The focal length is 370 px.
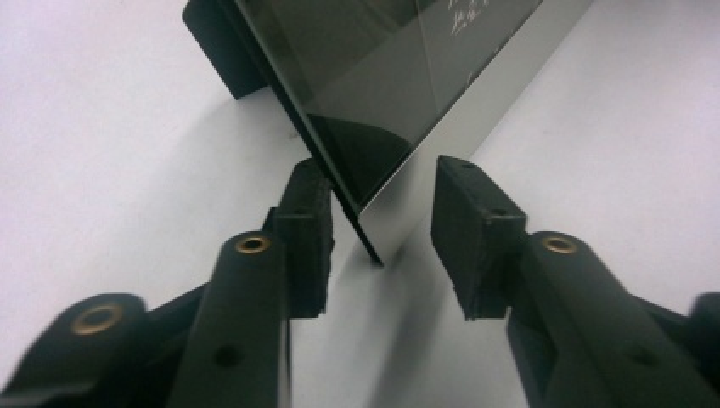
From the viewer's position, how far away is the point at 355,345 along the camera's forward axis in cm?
10.3

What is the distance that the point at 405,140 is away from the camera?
90mm

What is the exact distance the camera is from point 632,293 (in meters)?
0.10

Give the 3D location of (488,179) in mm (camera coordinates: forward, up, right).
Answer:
(83, 5, 29)

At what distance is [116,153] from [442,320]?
0.14m

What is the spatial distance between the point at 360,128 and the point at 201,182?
0.08 meters

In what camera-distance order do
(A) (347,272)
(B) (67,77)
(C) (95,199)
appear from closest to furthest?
(A) (347,272) < (C) (95,199) < (B) (67,77)

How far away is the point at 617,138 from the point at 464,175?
76mm

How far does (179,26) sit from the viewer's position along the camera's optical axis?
18.0cm

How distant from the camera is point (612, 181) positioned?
0.12 meters

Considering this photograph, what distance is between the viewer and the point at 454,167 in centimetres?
8.8

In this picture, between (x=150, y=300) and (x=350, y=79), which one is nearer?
(x=350, y=79)

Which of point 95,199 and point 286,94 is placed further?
point 95,199

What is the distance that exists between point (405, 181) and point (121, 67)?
15.6 cm

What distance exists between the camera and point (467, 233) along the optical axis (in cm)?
7.6

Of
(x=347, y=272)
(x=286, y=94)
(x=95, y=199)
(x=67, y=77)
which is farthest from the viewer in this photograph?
(x=67, y=77)

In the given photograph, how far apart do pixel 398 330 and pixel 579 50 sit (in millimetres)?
129

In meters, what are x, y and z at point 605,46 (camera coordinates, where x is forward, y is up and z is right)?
(0.142, 0.061, 0.097)

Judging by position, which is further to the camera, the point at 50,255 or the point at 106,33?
the point at 106,33

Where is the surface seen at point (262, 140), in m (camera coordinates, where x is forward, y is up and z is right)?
(0.141, 0.024, -0.037)

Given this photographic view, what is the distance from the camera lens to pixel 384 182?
9.0cm

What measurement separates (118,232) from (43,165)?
5.3 cm

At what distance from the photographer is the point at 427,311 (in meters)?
0.10
